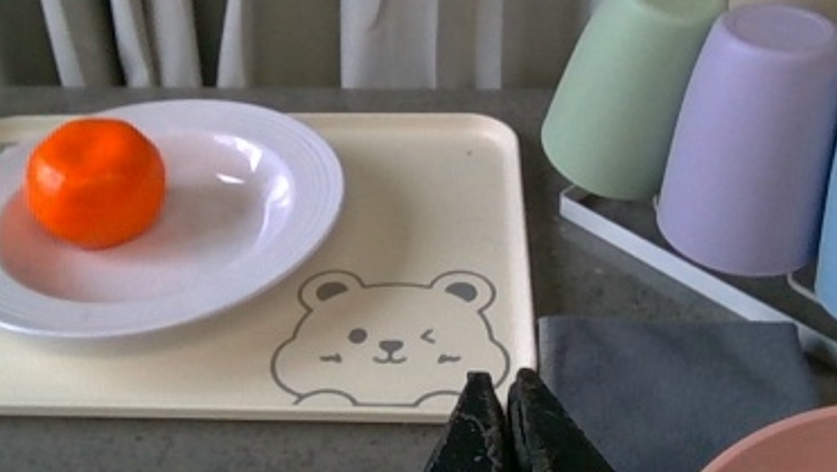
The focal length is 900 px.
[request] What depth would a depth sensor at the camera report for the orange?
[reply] I'd estimate 47.9 cm.
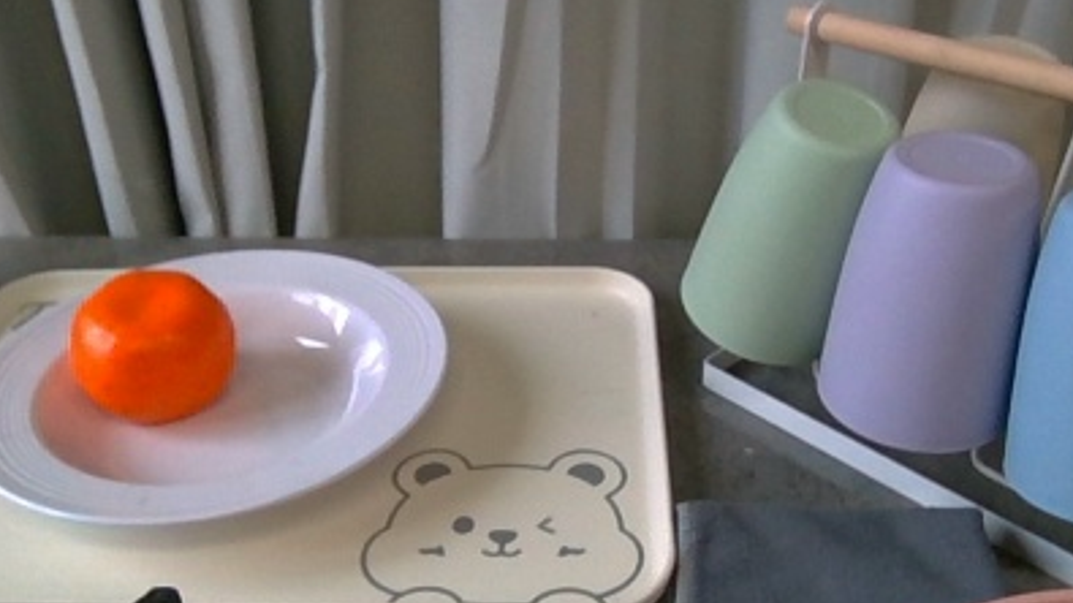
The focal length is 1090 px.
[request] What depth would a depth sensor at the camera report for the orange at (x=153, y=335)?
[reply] I'd estimate 48.6 cm.
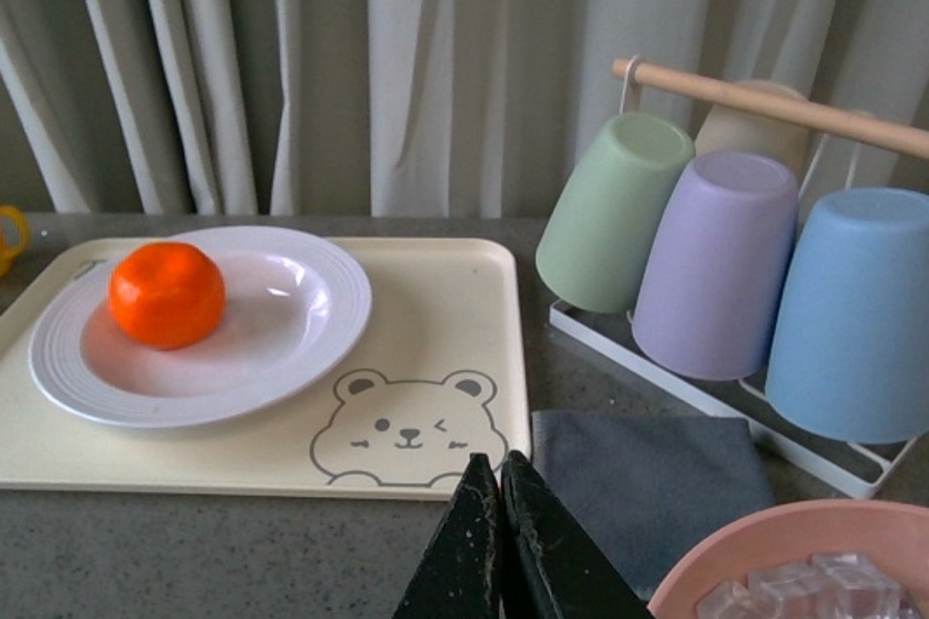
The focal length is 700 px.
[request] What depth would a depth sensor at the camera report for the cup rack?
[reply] I'd estimate 38.0 cm.
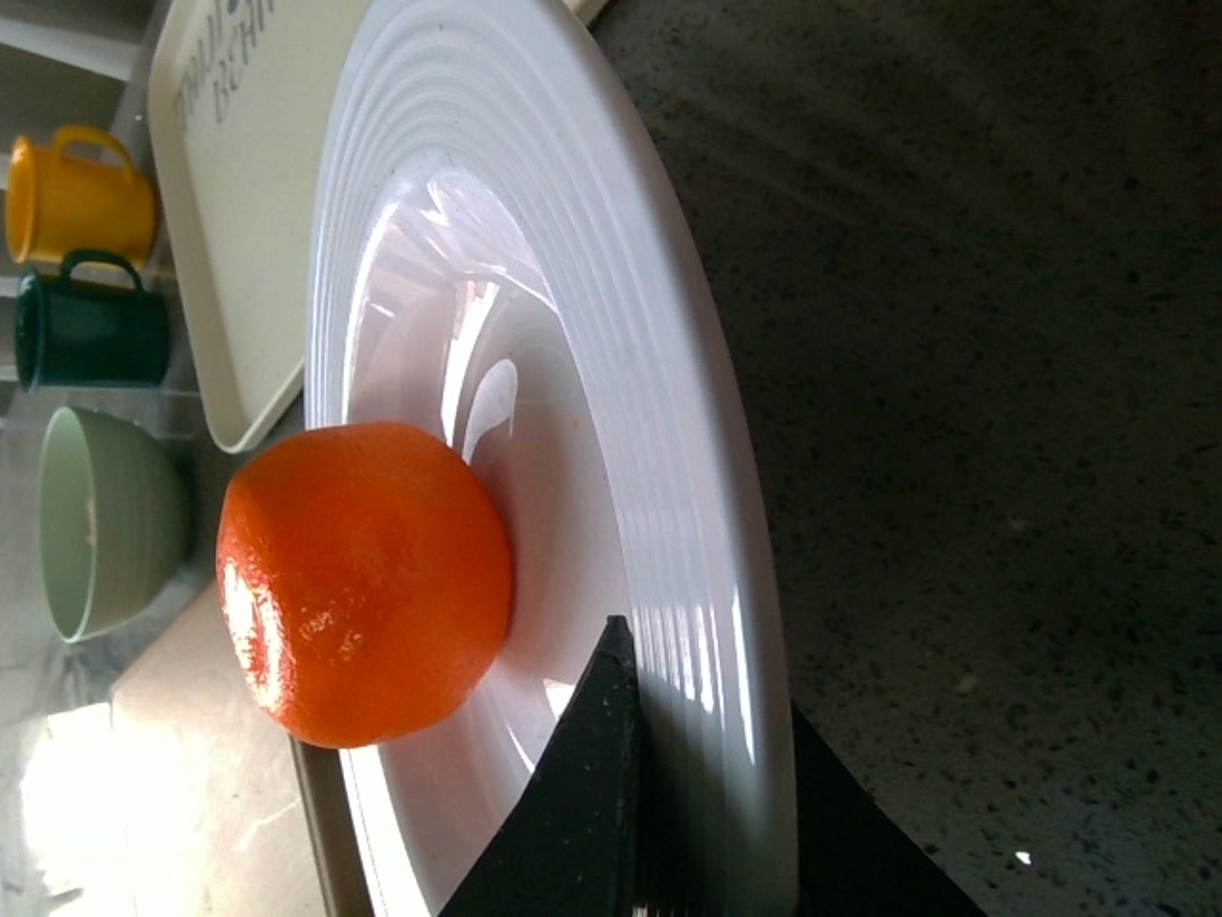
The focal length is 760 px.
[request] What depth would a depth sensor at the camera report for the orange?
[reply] I'd estimate 14.6 cm.
